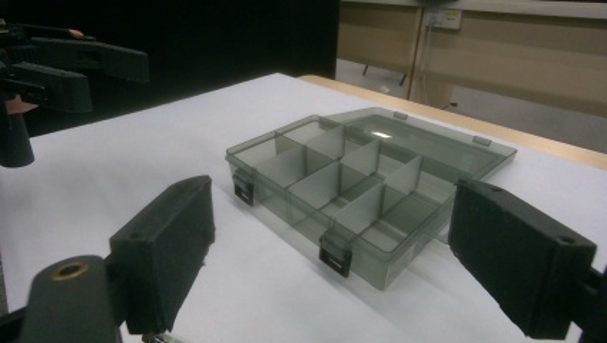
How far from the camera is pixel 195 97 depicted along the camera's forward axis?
569mm

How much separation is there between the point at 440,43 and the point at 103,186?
67.88 inches

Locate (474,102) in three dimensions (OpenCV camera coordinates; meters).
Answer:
(1.293, -0.522, 2.333)

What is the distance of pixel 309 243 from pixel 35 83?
21.5cm

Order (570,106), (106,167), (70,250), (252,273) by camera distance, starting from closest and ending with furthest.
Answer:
(252,273) < (70,250) < (106,167) < (570,106)

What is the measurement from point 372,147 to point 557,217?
0.181 metres

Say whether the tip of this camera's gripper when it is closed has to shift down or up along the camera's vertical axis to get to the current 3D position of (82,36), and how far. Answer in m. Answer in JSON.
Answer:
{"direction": "up", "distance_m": 0.125}

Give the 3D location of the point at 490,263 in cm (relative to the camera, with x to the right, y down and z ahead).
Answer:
(4.9, 2.4, 8.1)

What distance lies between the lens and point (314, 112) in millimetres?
500

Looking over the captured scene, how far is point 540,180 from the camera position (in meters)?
0.337

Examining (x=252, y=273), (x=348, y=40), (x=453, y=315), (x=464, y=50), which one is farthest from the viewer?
(x=348, y=40)

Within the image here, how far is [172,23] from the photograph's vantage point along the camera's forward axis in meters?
0.859

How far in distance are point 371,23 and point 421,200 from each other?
201.1cm

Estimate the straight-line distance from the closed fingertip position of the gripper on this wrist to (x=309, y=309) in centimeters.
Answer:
12.9

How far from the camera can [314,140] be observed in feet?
1.072

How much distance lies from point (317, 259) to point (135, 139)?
328 mm

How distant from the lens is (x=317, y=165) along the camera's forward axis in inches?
12.46

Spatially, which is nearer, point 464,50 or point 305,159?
point 305,159

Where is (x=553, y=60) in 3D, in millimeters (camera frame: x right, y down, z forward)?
(1034, -458, 1275)

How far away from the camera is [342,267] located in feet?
0.721

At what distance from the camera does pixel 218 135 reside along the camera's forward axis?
1.439ft

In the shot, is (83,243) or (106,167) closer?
(83,243)

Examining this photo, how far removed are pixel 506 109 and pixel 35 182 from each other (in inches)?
101.88

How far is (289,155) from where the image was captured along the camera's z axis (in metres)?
0.309

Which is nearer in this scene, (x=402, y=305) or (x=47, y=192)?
(x=402, y=305)

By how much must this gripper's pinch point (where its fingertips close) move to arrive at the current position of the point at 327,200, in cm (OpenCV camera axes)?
(1.4, 2.2, 18.5)

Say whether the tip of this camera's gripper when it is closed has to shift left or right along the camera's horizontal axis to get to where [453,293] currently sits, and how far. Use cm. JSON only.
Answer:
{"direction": "right", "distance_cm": 9.6}
